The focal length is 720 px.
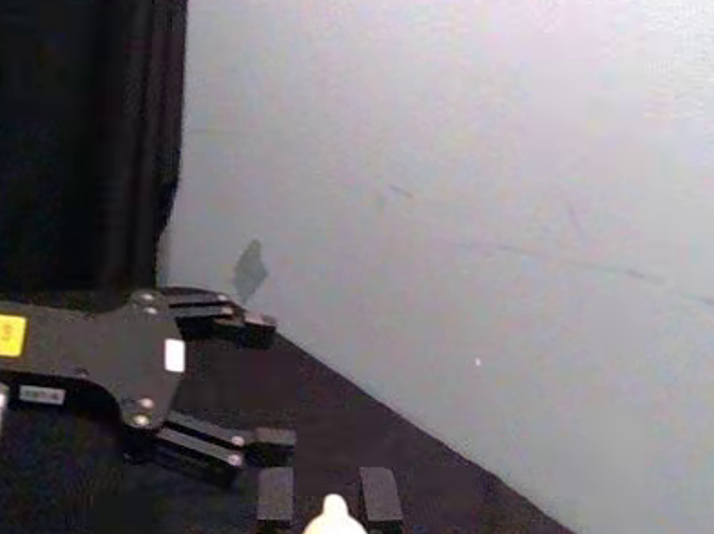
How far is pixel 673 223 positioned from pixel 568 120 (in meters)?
0.098

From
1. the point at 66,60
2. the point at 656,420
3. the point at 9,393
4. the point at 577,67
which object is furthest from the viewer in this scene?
the point at 66,60

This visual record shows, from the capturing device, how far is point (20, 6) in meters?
0.821

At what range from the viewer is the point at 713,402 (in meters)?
0.424

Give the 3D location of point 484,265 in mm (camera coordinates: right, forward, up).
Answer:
(95, 547, 1)

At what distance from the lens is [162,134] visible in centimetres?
90.3

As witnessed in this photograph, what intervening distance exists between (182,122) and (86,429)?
0.511 m

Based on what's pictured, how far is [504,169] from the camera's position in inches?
20.77

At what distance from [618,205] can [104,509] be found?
1.211 ft

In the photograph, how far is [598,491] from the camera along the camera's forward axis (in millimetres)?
481

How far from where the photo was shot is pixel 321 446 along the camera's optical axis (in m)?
0.539

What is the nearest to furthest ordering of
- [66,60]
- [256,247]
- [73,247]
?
1. [256,247]
2. [66,60]
3. [73,247]

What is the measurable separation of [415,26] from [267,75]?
0.730ft

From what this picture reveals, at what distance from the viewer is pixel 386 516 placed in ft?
0.474

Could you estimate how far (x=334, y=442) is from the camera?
54.8cm

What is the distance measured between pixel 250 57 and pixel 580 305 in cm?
47.3

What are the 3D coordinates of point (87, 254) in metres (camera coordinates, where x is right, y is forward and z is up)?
(-0.366, 0.940, 0.017)

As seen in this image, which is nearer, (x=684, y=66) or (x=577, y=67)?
(x=684, y=66)

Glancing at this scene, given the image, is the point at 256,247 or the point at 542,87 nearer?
the point at 542,87

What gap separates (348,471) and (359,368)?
0.160m

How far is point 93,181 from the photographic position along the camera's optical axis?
0.924 meters

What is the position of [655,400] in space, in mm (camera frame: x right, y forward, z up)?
(180, 450, -82)
